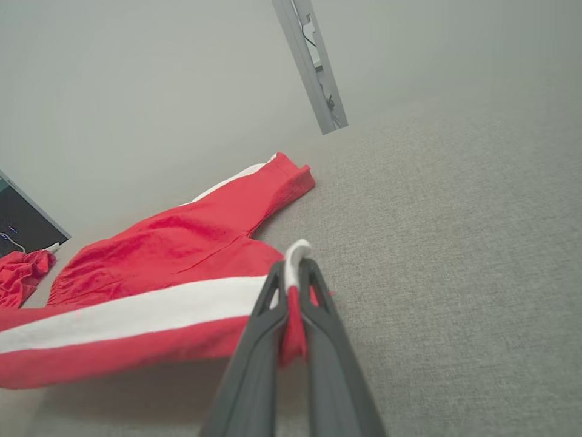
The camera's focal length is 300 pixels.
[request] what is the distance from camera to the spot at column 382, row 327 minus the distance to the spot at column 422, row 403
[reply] The spot at column 382, row 327 is farther by 3.8cm.
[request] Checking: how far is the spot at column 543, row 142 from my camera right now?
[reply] Somewhere near 23.9cm.
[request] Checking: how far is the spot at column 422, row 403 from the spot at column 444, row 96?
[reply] Best guess: 38.4cm.
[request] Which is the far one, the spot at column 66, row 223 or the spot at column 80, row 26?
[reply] The spot at column 66, row 223.
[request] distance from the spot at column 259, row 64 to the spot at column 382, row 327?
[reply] The distance is about 67.7cm.
